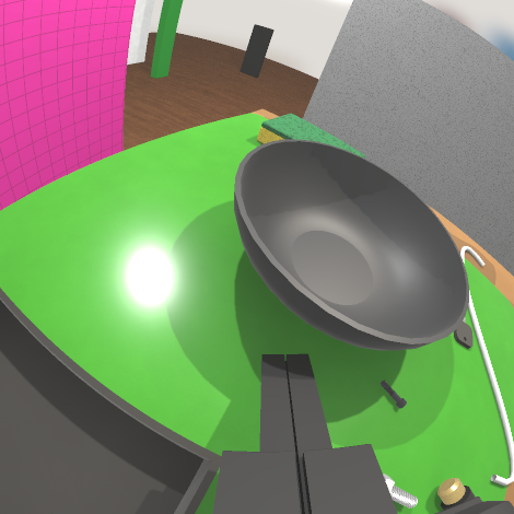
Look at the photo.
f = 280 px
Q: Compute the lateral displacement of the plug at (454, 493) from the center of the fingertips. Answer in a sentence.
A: To line the gripper up with the plug at (454, 493), it needs to move 3.9 inches to the right.
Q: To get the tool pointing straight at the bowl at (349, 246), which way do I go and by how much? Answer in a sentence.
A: Depth aside, aligning with the bowl at (349, 246) needs a move of 2.3 inches to the right and 1.8 inches up.
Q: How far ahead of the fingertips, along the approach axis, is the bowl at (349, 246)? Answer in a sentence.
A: Only counting the approach direction, the bowl at (349, 246) is forward of the fingertip plane by 3.6 inches.
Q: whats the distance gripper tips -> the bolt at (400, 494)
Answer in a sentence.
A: The bolt at (400, 494) is located 4.0 inches from the end effector's fingertips.
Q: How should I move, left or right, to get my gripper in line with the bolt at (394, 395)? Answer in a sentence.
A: Aligning the TCP with the bolt at (394, 395) requires a shift to the right.
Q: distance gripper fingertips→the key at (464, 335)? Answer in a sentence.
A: The gap between the jaw tips and the key at (464, 335) is about 6.9 inches.
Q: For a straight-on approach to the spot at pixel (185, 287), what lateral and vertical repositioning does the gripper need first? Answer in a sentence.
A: In its own frame, the gripper should go toward the spot at pixel (185, 287) by 2.2 inches to the left and 1.2 inches up.
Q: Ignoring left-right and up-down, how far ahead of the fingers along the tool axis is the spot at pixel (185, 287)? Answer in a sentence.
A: Only counting the approach direction, the spot at pixel (185, 287) is forward of the fingertip plane by 1.1 inches.
